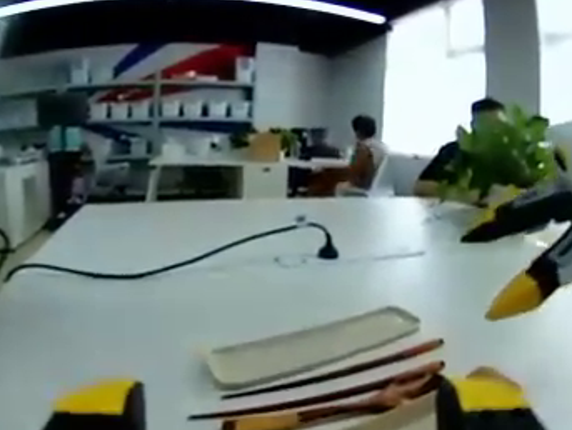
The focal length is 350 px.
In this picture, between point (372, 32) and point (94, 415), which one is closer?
point (94, 415)

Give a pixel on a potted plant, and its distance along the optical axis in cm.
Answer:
(502, 152), 83.2 cm

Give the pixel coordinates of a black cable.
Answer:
[125, 277]

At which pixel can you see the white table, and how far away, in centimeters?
(84, 317), 33.8 centimeters

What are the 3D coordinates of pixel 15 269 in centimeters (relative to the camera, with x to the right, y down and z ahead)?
(-44.2, 8.2, 43.8)

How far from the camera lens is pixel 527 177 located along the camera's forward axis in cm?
78.7

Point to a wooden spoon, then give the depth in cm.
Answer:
[316,412], 22.5 cm

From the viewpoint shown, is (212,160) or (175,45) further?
(175,45)

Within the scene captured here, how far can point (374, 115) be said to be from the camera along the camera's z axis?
4.267m

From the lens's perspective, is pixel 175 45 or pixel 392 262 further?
pixel 175 45

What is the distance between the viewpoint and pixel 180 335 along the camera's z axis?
0.329 m

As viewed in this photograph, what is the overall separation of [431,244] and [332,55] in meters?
5.187

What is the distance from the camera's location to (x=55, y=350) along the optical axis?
0.878 ft

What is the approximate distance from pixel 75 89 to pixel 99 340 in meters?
4.954

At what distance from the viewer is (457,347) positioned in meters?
0.316

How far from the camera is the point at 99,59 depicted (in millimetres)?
4077

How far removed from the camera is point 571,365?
25.2 cm

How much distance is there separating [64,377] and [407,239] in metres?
0.690

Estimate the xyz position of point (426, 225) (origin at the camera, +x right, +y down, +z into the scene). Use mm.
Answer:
(370, 26, 869)

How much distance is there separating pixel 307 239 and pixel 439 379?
0.471 meters

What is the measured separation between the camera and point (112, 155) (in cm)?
431.9
